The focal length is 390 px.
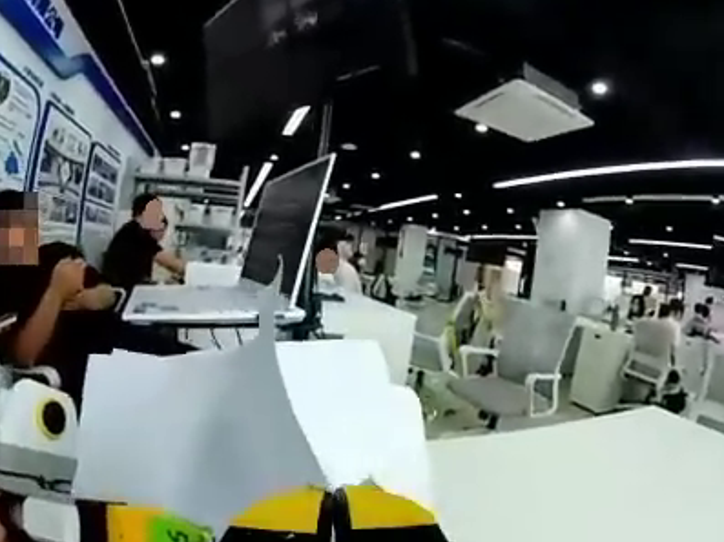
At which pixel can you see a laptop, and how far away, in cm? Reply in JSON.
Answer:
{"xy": [270, 247], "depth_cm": 69.7}

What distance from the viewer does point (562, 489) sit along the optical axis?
36.6cm

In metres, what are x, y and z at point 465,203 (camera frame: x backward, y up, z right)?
(-5.096, 0.941, 1.425)

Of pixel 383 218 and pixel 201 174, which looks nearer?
pixel 201 174

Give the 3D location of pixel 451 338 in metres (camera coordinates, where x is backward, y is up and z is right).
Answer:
(-2.350, -0.416, 0.566)

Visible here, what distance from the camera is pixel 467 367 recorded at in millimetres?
2256

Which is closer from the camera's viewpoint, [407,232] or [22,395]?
[22,395]

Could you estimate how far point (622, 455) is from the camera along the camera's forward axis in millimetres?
457

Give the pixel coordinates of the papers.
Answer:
(228, 422)

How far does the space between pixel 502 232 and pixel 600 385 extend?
2711 millimetres

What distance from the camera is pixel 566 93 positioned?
263.9cm

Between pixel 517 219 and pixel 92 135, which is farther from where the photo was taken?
pixel 517 219

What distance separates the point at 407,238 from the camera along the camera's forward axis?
5.03 metres

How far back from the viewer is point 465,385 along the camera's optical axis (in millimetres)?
2077

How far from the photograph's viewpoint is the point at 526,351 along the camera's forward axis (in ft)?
7.14

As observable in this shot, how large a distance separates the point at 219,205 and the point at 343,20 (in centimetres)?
441.2

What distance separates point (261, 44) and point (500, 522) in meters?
0.88

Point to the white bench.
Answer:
(661, 511)

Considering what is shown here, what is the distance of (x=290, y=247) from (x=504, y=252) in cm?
489.9

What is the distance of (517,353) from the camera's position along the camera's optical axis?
222.5 centimetres
